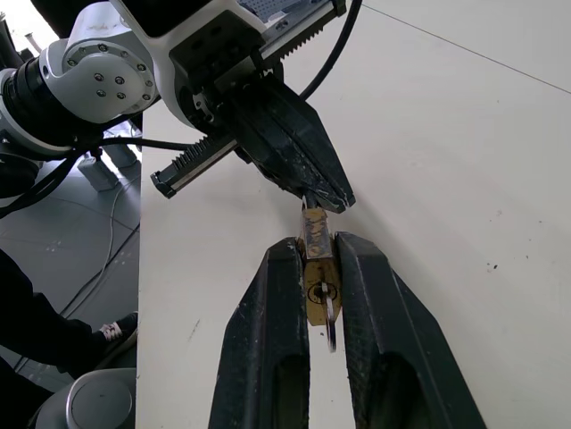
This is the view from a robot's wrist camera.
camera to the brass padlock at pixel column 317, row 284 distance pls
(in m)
It's 0.091 m away.
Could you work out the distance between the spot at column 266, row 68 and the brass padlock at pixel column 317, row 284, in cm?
Looks like 10.3 cm.
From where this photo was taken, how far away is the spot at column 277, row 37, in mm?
Close to 149 mm.
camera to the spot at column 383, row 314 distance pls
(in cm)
I'd estimate 6.5 cm.
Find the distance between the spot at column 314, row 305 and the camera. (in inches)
Close to 3.7 in.
